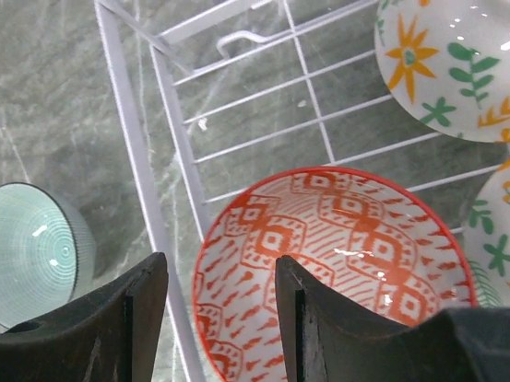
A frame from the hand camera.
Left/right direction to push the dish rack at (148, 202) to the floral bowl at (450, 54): right.
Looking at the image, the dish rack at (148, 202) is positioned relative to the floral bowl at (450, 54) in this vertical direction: down.
